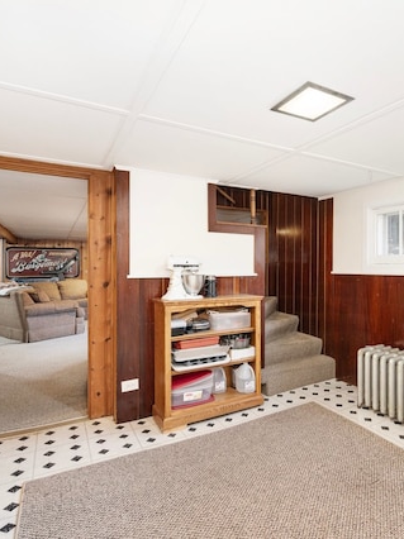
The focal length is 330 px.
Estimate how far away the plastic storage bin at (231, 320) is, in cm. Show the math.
Opposite edges: (209, 320), (250, 318)
Real span: about 38.2 cm
Apparent span = sqrt((250 - 209)^2 + (320 - 318)^2) = 41 px
Depth = focal length * real span / apparent span = 330 * 38.2 / 41 = 307.5 cm
